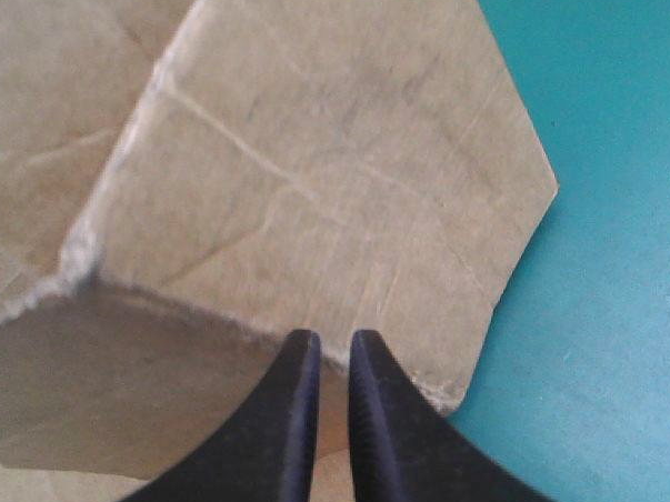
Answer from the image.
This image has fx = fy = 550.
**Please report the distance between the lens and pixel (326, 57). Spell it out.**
twelve centimetres

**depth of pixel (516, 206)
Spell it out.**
twenty-one centimetres

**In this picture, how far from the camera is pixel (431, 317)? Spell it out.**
nineteen centimetres

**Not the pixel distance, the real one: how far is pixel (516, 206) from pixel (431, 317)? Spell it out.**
six centimetres

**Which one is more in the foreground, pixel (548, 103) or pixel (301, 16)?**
pixel (301, 16)

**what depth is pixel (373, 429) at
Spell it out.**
eight centimetres

